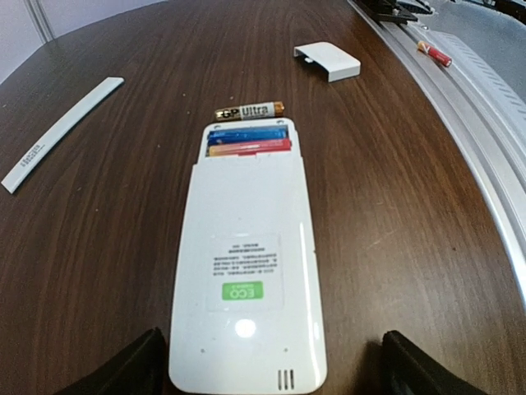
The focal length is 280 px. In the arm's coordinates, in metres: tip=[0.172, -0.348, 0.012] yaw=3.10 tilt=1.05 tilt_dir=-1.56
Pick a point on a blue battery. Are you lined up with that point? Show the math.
Blue battery: at (231, 136)
Going straight down, the gripper lands at: (273, 349)
Gap right in the picture ≈ -0.022 m
Gap up in the picture ≈ 0.105 m
Picture right, in the arm's axes = (cos(yaw), sin(yaw)) = (cos(3.10), sin(3.10)) = (-0.999, 0.042)
Picture up, in the arm's axes = (-sin(yaw), cos(yaw)) = (-0.042, -0.999)
Move = gap right × picture right + gap up × picture up = -0.022 × (-0.999, 0.042) + 0.105 × (-0.042, -0.999) = (0.018, -0.106) m
Target = tip + move = (0.172, -0.348) + (0.018, -0.106) = (0.190, -0.454) m
Distance to move = √(0.018² + (-0.106)²) = 0.108 m
Lined up (within 0.02 m)? 0.108 ≥ 0.02, so no
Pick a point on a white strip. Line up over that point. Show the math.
White strip: at (108, 85)
Going straight down, the gripper lands at: (273, 349)
Gap right in the picture ≈ -0.163 m
Gap up in the picture ≈ 0.213 m
Picture right, in the arm's axes = (cos(yaw), sin(yaw)) = (cos(3.10), sin(3.10)) = (-0.999, 0.042)
Picture up, in the arm's axes = (-sin(yaw), cos(yaw)) = (-0.042, -0.999)
Move = gap right × picture right + gap up × picture up = -0.163 × (-0.999, 0.042) + 0.213 × (-0.042, -0.999) = (0.154, -0.220) m
Target = tip + move = (0.172, -0.348) + (0.154, -0.220) = (0.326, -0.568) m
Distance to move = √(0.154² + (-0.220)²) = 0.269 m
Lined up to begin with (within 0.02 m)? 0.269 ≥ 0.02, so no
